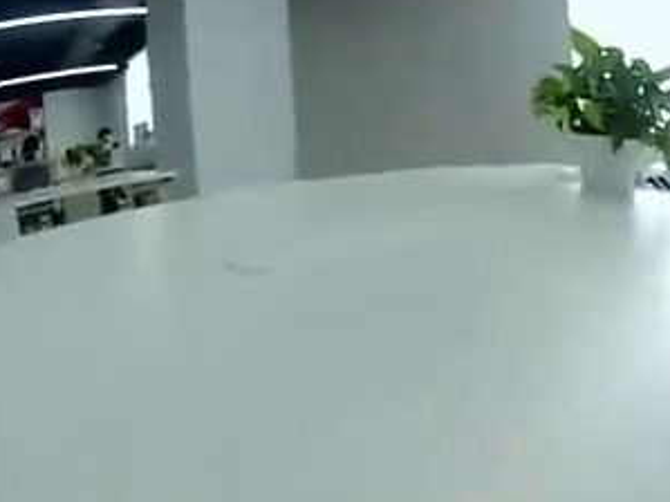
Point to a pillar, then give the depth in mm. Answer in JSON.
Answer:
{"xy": [213, 36], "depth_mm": 2504}

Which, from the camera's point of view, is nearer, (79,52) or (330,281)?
(330,281)

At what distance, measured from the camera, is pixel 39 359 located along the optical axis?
239 millimetres

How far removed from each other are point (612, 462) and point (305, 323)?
0.189 m

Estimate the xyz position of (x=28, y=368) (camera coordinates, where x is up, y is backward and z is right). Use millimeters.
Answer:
(-64, -228, -179)

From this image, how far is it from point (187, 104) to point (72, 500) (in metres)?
2.660

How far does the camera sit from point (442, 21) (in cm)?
267.4

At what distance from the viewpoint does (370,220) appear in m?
0.592

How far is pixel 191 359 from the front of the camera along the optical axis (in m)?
0.239

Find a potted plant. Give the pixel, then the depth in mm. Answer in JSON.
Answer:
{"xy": [610, 115], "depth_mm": 834}

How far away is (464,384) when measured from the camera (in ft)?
0.685

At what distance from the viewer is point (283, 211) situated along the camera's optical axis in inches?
26.72

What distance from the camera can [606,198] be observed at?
85.3 centimetres

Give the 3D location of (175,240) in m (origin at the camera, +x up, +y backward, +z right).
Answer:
(0.015, -0.534, -0.185)

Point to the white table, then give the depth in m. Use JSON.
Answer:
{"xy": [231, 339], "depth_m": 0.262}

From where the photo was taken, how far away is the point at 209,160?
2601mm

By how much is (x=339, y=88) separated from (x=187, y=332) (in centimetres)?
341.2

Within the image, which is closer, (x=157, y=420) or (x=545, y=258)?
(x=157, y=420)

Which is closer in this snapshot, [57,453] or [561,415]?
[57,453]

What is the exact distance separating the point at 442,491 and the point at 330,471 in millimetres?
40
